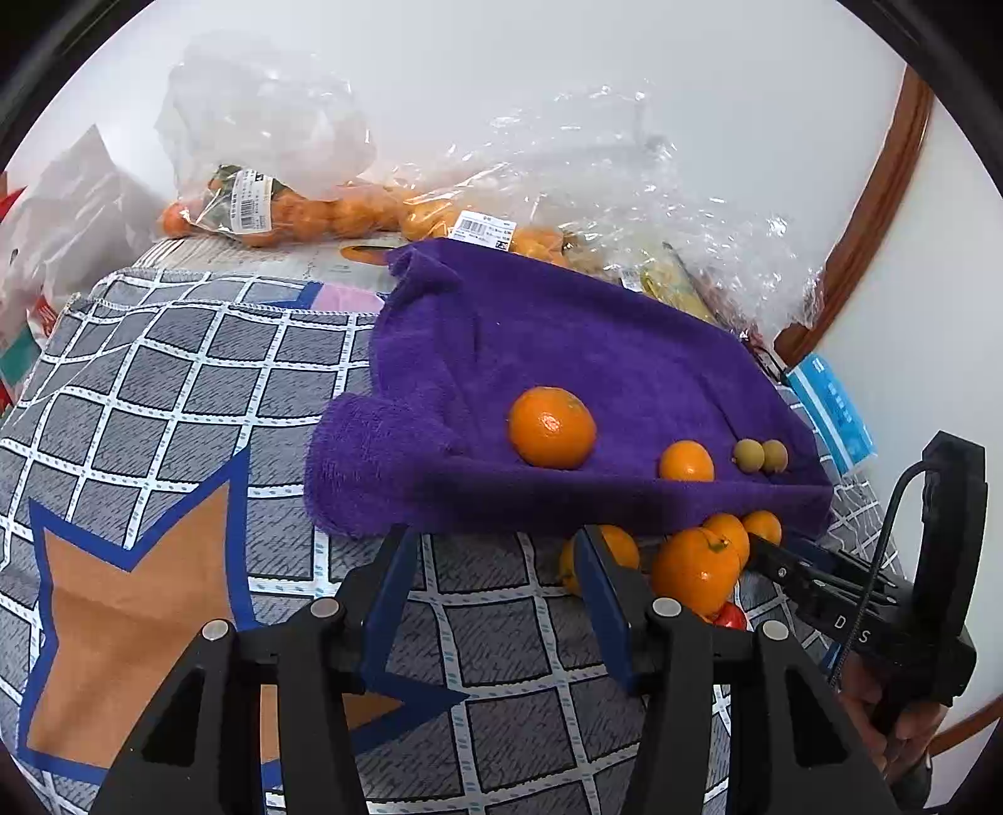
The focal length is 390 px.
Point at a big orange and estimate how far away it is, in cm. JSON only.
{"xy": [551, 428], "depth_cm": 16.8}
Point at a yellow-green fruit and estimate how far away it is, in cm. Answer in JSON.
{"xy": [746, 454], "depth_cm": 24.2}
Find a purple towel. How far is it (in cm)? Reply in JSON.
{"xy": [419, 437], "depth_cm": 12.9}
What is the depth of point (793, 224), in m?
0.266
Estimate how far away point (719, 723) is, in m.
0.117
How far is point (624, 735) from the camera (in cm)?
11.0
